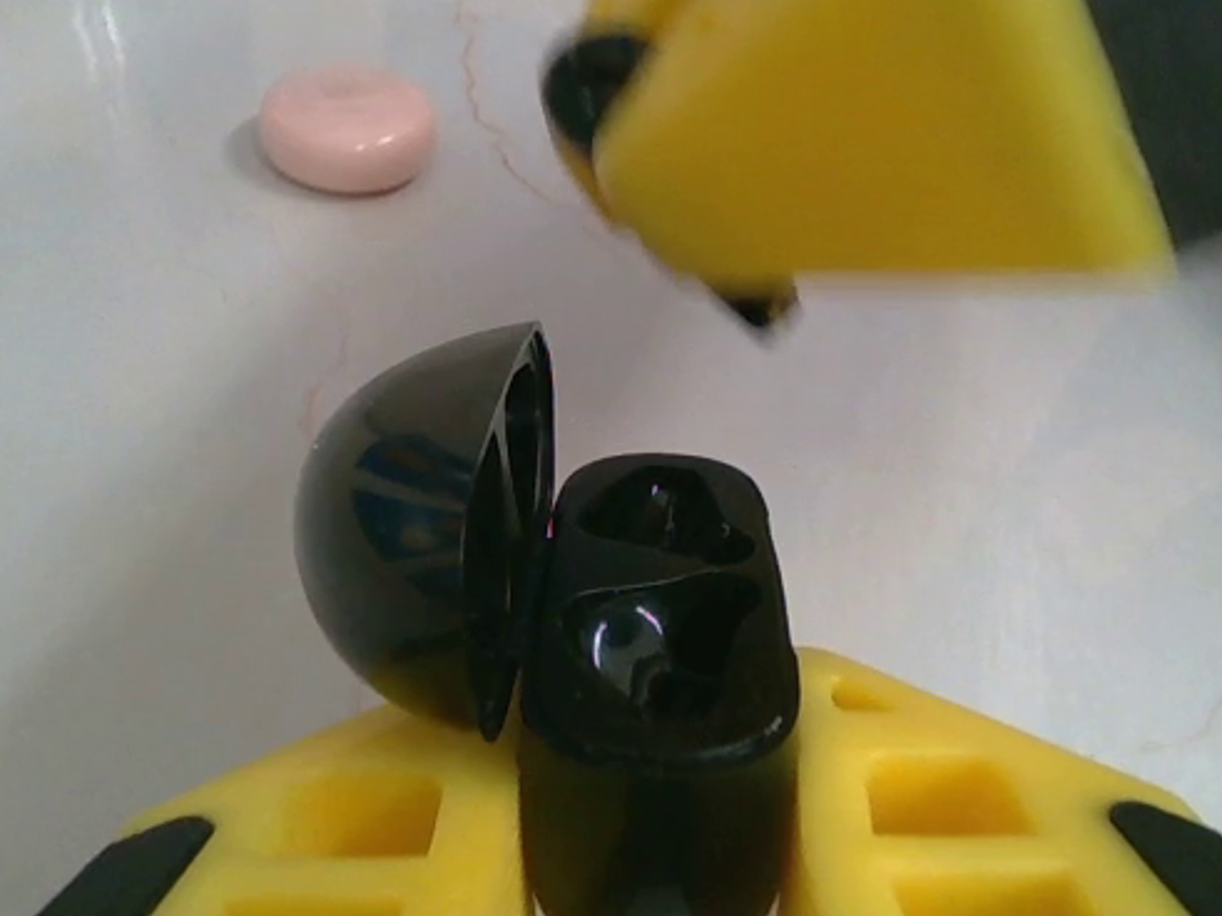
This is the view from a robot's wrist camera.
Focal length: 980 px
Input: Kindly provide the distance between the black charging case at (655, 621) and the white table at (70, 372). Answer in a sentence.
Output: The distance is about 18.4 cm.
Input: Determine whether the pale pink round case at (347, 128) is narrower than 10 cm.
Output: yep
Input: What's the depth of the black charging case at (655, 621) in this frame? Tell me briefly.
Output: About 7.7 cm.
